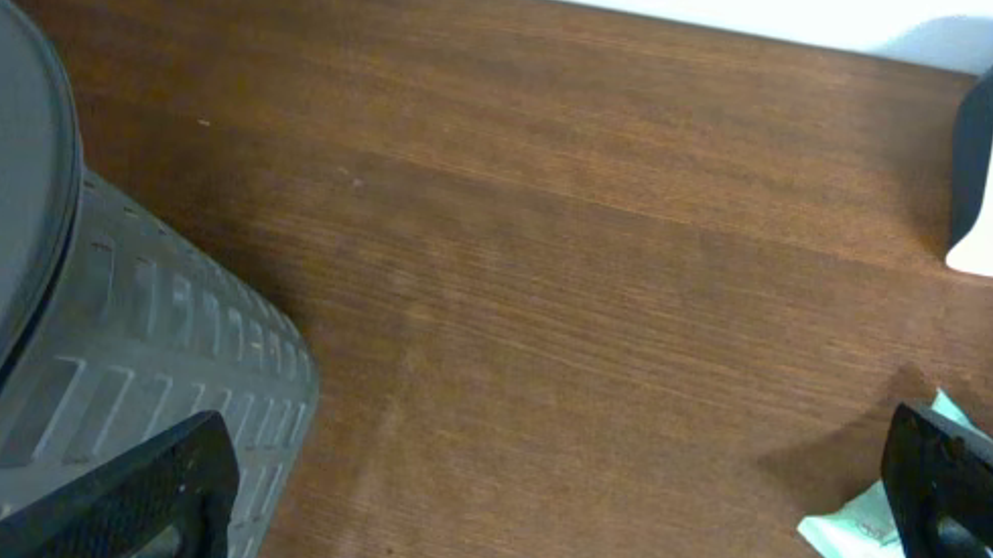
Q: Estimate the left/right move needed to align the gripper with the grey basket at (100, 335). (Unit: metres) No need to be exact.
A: Left by 0.13 m
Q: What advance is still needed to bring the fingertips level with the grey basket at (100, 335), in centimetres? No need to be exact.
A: 8 cm
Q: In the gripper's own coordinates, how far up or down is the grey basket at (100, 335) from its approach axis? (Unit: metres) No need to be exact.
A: Down by 0.04 m
